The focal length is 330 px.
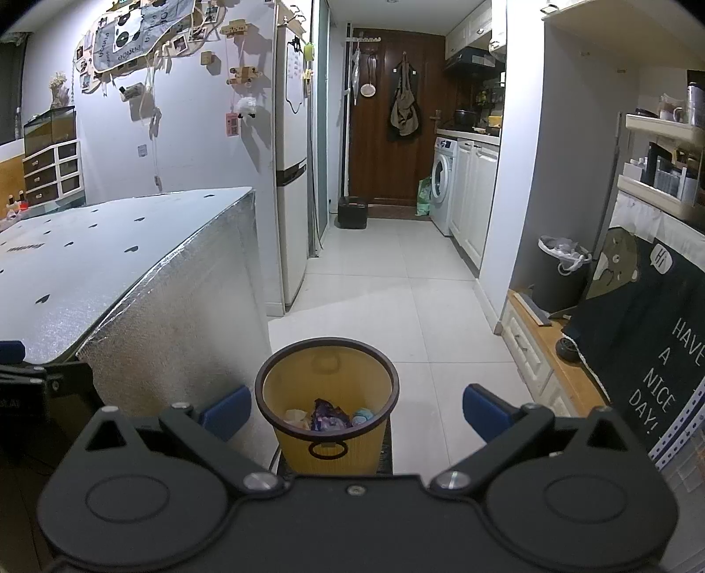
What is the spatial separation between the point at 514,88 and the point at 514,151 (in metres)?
0.340

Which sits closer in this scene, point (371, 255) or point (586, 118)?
point (586, 118)

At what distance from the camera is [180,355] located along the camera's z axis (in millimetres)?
453

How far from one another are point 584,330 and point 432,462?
2.284 ft

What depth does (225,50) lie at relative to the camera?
37.81 inches

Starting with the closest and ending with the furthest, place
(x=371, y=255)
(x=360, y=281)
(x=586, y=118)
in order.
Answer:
(x=586, y=118) < (x=360, y=281) < (x=371, y=255)

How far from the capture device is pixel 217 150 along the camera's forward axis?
1205 millimetres

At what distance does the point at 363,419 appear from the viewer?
0.636 metres

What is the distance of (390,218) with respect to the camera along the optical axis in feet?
10.284

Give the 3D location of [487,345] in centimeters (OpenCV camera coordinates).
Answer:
(61.1, 18.9, 149.0)

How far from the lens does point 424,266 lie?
220.9cm

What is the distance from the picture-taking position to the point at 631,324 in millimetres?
724

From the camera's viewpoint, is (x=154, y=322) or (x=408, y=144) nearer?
(x=154, y=322)

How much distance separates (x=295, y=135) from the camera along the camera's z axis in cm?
138.9

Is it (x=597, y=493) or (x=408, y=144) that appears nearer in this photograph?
(x=597, y=493)

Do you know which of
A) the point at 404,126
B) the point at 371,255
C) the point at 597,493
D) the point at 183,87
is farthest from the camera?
the point at 404,126

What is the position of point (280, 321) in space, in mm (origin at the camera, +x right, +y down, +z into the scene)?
(-400, 80, 1603)

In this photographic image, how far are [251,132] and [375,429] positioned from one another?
4.029 ft

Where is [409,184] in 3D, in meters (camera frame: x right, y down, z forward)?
(0.524, -1.287, 3.294)

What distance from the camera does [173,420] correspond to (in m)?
0.075

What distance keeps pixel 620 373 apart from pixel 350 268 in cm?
168.7

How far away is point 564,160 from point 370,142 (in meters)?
2.381

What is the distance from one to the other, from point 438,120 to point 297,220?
2.232 m
